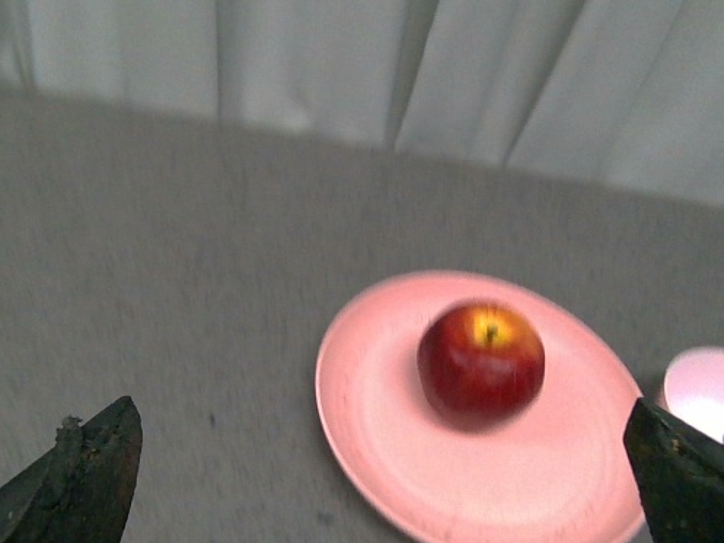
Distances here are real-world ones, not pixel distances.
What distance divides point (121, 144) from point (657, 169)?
57.9 cm

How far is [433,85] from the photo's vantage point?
610 mm

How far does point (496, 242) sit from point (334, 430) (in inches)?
11.28

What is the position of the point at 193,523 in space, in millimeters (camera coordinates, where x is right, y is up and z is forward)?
(-95, -142, 312)

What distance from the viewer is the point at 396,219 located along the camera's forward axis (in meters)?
0.568

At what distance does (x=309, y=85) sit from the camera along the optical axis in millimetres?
625

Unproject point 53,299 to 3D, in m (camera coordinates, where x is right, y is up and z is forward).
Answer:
(-0.231, -0.020, 0.418)

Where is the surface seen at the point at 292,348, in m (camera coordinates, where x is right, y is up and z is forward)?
(-0.051, -0.057, 0.421)

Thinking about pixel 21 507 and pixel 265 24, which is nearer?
pixel 21 507

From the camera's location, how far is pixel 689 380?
43.3 cm

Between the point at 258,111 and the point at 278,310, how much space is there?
295 mm

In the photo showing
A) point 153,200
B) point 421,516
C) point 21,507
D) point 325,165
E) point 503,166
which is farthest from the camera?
point 503,166

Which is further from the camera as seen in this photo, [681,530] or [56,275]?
[56,275]

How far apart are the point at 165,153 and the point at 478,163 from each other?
1.120 ft

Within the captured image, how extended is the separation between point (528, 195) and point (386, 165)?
155 mm

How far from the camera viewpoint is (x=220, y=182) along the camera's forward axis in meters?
0.561

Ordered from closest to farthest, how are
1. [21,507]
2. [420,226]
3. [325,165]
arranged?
[21,507] → [420,226] → [325,165]

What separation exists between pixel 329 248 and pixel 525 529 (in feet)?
0.904

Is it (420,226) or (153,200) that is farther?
(420,226)

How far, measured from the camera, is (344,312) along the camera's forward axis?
1.356 ft

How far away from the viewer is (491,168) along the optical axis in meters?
0.671

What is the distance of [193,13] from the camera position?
0.581 metres

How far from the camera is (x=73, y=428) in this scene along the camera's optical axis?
85 millimetres
